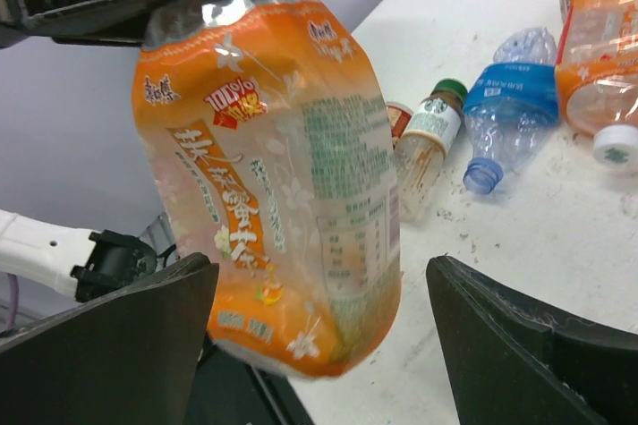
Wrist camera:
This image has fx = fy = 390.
Direction to move the gripper sideways, away from the white cap @ [619, 139]: left.
Best lateral move for the gripper to clear the bottle @ [424, 143]: left.
